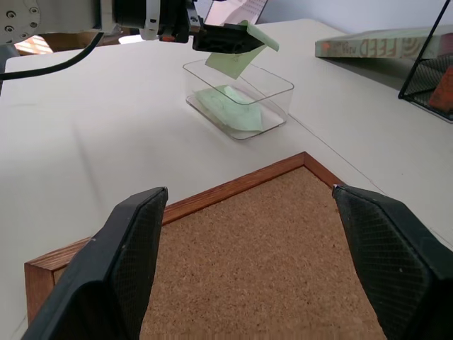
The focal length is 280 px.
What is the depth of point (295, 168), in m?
0.307
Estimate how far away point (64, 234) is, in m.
0.244
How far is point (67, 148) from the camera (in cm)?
33.4
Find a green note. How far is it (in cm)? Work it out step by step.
Location: (241, 116)
Endpoints: (204, 90), (262, 128)
Span in pixels = sqrt((262 - 204)**2 + (128 - 90)**2) = 69 px
True span ~ 10.1 cm
Distance = focal length * true span / span in pixels = 280 * 10.1 / 69 = 41.0 cm
